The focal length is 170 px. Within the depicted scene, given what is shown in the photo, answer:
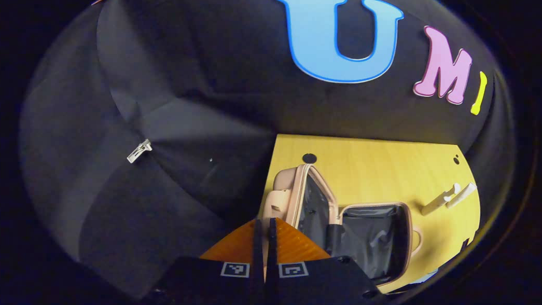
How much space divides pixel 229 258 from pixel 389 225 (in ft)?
1.700

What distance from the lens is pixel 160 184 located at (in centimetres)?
41.7

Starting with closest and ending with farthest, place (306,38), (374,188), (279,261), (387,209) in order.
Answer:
(279,261), (306,38), (387,209), (374,188)

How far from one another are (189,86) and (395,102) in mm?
629

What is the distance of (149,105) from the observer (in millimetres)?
358

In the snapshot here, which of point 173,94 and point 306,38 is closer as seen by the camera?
point 306,38

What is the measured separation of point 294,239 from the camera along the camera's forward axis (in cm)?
10.3

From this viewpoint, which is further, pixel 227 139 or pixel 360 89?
pixel 227 139

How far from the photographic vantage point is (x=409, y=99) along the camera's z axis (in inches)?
14.77

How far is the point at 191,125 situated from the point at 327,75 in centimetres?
41.4

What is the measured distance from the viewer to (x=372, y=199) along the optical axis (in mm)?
454

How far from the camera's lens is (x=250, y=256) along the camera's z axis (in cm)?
8.0

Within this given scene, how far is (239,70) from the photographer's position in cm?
38.5

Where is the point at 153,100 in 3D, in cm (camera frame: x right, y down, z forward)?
(-32.7, -16.0, 36.1)

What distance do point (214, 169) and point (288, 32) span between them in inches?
21.26

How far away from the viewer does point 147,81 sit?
0.324 m

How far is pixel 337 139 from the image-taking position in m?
0.661

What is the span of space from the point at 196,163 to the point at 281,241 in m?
0.487

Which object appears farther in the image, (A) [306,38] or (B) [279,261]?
(A) [306,38]

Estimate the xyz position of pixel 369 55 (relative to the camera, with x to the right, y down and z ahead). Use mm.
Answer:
(248, -270, 294)

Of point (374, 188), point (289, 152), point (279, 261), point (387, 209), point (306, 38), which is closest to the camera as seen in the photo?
point (279, 261)

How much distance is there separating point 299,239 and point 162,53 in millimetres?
509

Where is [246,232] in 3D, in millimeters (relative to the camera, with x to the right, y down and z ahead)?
(-19, 70, 115)
